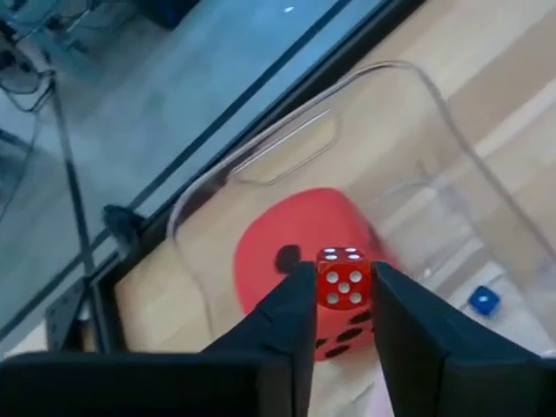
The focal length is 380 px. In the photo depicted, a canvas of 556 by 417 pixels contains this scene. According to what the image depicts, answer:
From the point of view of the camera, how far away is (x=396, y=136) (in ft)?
0.985

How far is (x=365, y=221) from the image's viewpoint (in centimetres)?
20.5

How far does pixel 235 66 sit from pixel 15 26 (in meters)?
1.678

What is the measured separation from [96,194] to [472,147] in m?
2.169

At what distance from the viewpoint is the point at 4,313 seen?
6.933 feet

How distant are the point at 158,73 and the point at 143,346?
7.453ft

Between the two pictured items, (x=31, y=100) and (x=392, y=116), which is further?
(x=31, y=100)

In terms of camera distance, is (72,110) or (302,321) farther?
(72,110)

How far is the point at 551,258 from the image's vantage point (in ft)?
0.691

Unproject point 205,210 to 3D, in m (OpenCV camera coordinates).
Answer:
(-0.071, 0.002, 0.380)

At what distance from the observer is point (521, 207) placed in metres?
0.230

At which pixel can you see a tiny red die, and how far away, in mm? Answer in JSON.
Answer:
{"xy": [342, 285], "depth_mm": 101}

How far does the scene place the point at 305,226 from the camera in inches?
7.94

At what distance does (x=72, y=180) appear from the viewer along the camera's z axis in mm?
2331

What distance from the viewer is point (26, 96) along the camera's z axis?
10.028 ft

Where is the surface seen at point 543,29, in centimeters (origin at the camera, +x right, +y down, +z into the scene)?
(20.3, -13.7, 27.1)

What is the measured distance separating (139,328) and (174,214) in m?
0.112

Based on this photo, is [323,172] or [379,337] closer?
[379,337]
